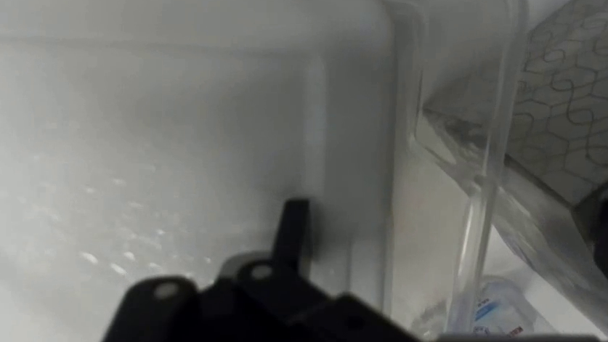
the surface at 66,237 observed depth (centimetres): 15.4
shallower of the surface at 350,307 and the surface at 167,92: surface at 350,307
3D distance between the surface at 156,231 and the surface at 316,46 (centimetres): 6.9
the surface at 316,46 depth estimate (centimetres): 14.4
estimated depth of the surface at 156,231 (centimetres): 15.6
